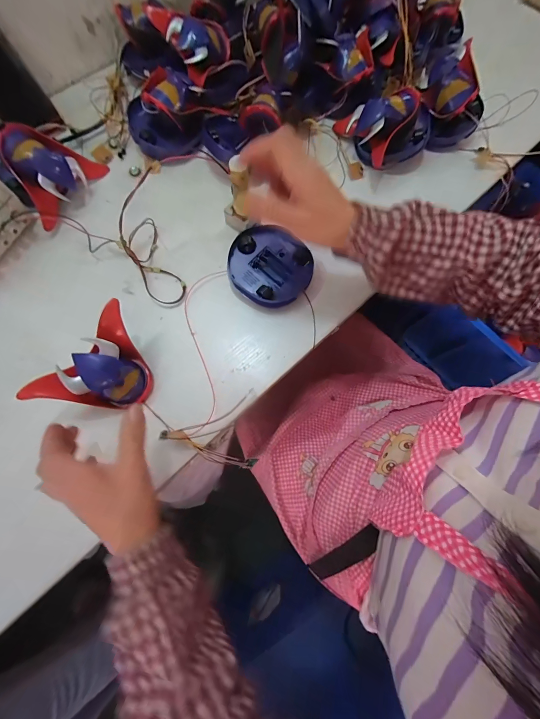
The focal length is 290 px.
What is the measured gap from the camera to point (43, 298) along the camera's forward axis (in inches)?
15.05

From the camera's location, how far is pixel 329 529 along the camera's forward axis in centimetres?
39.0

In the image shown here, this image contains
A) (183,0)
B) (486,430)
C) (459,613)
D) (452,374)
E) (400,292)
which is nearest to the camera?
(459,613)

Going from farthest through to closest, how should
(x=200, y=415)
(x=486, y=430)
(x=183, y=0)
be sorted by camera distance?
(x=183, y=0), (x=200, y=415), (x=486, y=430)

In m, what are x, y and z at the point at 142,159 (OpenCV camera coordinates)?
(-0.193, -0.304, 0.435)

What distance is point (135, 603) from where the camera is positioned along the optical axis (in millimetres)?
207

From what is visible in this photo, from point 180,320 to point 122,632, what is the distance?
12.25 inches

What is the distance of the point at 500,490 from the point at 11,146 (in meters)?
0.63

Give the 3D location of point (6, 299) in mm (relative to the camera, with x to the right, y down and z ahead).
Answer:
(-347, -79, 379)

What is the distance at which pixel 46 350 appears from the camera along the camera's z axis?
0.36 metres

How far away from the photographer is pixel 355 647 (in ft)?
1.33

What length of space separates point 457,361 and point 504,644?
0.62m

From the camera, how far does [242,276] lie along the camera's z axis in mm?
382

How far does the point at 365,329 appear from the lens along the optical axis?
0.57 m

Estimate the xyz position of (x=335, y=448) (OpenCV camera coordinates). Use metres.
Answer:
(0.101, 0.138, 0.446)

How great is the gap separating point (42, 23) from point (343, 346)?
2.204 ft

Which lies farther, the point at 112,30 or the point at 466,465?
the point at 112,30

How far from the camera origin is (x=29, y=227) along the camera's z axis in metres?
0.40

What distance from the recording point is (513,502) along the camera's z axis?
0.643 ft

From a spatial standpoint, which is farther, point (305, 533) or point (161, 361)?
point (305, 533)

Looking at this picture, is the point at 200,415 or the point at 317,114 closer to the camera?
the point at 200,415

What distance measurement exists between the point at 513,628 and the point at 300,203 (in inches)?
12.30

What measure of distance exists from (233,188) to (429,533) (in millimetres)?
398
